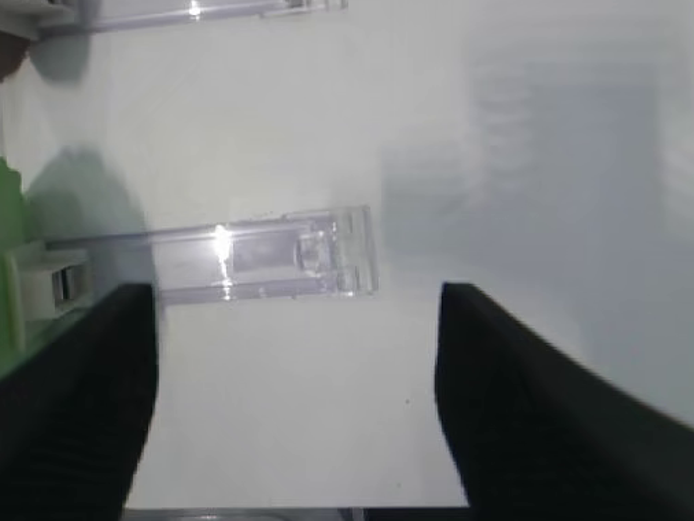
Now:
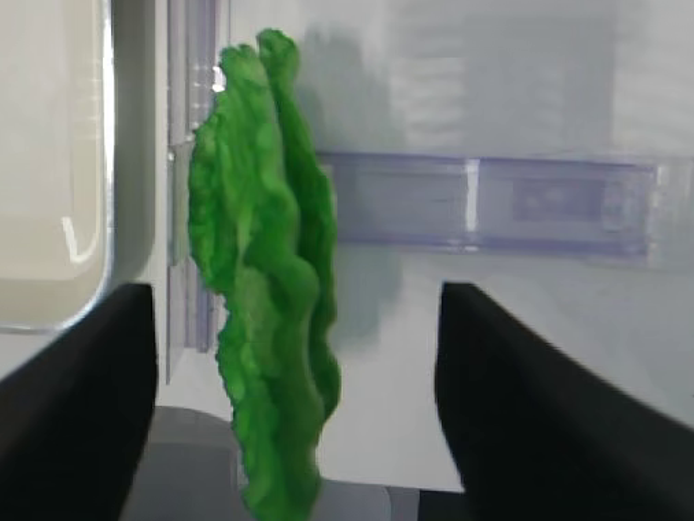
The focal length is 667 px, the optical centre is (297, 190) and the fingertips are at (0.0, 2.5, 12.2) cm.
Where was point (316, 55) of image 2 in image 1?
[69, 167]
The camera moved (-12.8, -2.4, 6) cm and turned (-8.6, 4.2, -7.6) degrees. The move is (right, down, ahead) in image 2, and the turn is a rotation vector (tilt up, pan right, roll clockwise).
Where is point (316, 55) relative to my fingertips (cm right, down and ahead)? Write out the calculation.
Match in image 1: (69, 167)
Lens distortion: small
With the camera's turn undone = (69, 167) rotated by (8.6, -4.2, 7.6) degrees = (20, 28)
Parallax in x = 20 - 316 = -296 px
Pixels from centre = 20 - 297 = -277 px
Depth = (focal length × move right - pixels from centre × move ahead) / parallax = (667 × (-12.8) - (-277) × 6) / (-296) = (-8537.6 - (-1662)) / (-296) = -6875.6 / (-296) = 23.2 cm
Right of the camera = (x - centre x) × depth / focal length = (316 - 297) × 23.2 / 667 = 0.7 cm
Down from the camera = (y - centre y) × depth / focal length = (55 - 190) × 23.2 / 667 = -4.7 cm
From the fingertips = (right, down, depth) - fingertips = (0.7, -4.7, 23.2) - (0.0, 2.5, 12.2) = (0.7, -7.2, 11.0) cm
Between the fingers? no
